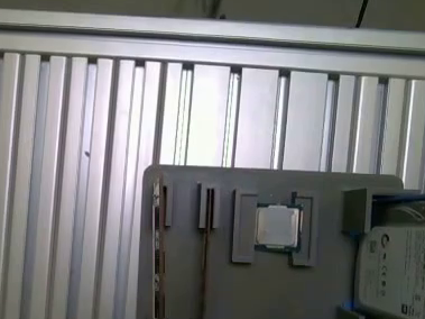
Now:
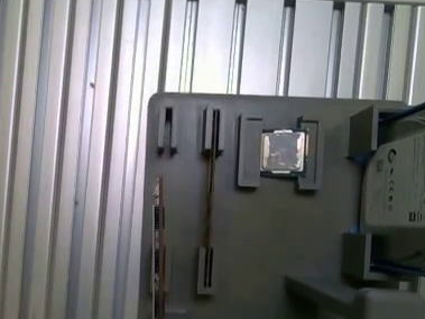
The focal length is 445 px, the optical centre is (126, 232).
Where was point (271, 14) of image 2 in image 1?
[266, 84]
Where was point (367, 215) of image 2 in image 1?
[360, 293]
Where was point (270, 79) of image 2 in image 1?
[265, 148]
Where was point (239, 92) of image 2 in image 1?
[234, 163]
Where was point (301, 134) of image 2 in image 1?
[295, 210]
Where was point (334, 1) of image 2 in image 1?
[328, 74]
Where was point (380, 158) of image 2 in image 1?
[374, 240]
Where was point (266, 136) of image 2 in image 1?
[260, 210]
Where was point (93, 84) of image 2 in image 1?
[88, 154]
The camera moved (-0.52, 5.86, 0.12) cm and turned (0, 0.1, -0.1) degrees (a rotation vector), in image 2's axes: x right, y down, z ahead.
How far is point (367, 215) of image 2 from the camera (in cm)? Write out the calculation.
In image 1: (360, 293)
Lens distortion: small
Corrected for the turn = (360, 293) rotated by (0, -0.1, 0.1) degrees = (359, 293)
Disparity in y = 293 - 215 = 78 px
Pixels from centre = 293 - 232 = 61 px
Depth = (focal length * move down - pixels from centre * move ahead) / disparity = (445 * 5.86 - 61 * 0.12) / 78 = (2607.7 - 7.32) / 78 = 2600.38 / 78 = 33.3 cm
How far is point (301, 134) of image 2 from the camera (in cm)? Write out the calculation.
In image 1: (295, 210)
Lens distortion: small
Corrected for the turn = (295, 210) rotated by (0, -0.1, 0.1) degrees = (294, 210)
Disparity in y = 210 - 134 = 76 px
Pixels from centre = 210 - 232 = -22 px
Depth = (focal length * move down - pixels from centre * move ahead) / disparity = (445 * 5.86 - (-22) * 0.12) / 76 = (2607.7 - (-2.64)) / 76 = 2610.34 / 76 = 34.3 cm
